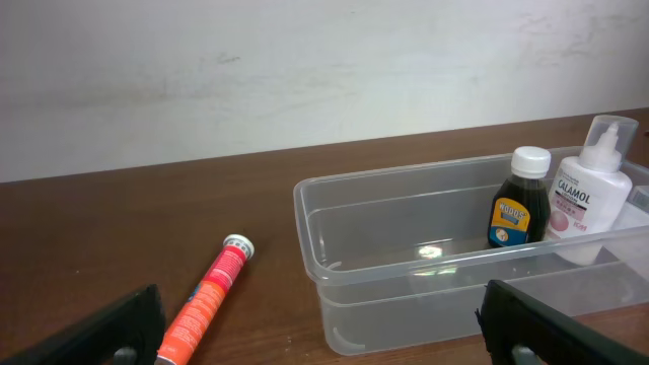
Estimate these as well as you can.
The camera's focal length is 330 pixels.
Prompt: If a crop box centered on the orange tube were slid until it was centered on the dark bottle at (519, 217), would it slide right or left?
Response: Right.

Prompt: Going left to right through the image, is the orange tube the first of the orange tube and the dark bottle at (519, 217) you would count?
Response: Yes.

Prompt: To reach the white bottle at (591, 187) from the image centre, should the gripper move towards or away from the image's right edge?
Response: Towards.

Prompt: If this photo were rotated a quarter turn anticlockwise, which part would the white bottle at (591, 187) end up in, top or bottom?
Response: Top.

